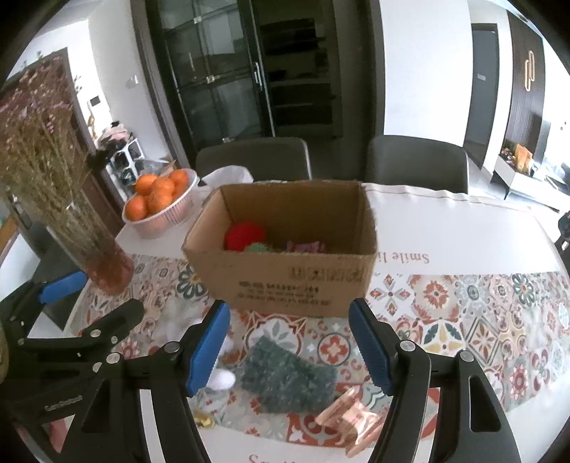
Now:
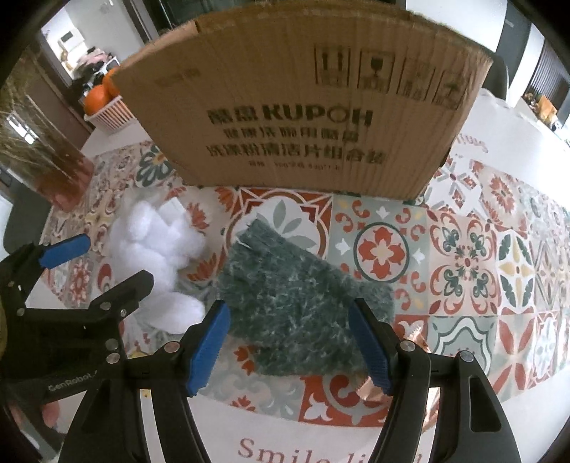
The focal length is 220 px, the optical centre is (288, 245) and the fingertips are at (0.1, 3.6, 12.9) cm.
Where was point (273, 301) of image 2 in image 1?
[272, 374]
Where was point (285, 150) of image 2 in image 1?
[278, 300]
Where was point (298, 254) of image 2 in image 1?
[284, 352]
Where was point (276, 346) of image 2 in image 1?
[273, 396]
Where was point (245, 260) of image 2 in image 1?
[258, 355]
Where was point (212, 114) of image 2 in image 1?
[240, 283]
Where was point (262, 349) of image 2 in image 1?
[265, 398]
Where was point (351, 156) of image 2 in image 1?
[312, 302]
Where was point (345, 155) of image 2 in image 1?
[309, 302]
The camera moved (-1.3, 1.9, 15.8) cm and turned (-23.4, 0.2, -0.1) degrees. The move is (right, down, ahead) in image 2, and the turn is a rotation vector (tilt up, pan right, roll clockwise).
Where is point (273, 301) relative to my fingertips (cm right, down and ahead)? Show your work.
In image 1: (272, 374)
Lens distortion: too large to triangulate
Depth by eye ≈ 13.9 cm
Right of the camera ≈ -0.9 cm
Down from the camera ≈ 3.7 cm
From the fingertips = (right, down, depth) − fingertips = (-0.9, 3.7, 13.9) − (0.1, 3.6, 12.9) = (-1.0, 0.1, 1.0) cm
Between the fingers? maybe
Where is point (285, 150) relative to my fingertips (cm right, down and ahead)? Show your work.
In image 1: (278, 300)
Lens distortion: too large to triangulate
Depth by eye ≈ 14.9 cm
Right of the camera ≈ -0.2 cm
Down from the camera ≈ -6.8 cm
From the fingertips = (right, down, depth) − fingertips = (-0.2, -6.8, 14.9) − (0.1, 3.6, 12.9) = (-0.3, -10.4, 2.0) cm
Between the fingers? no
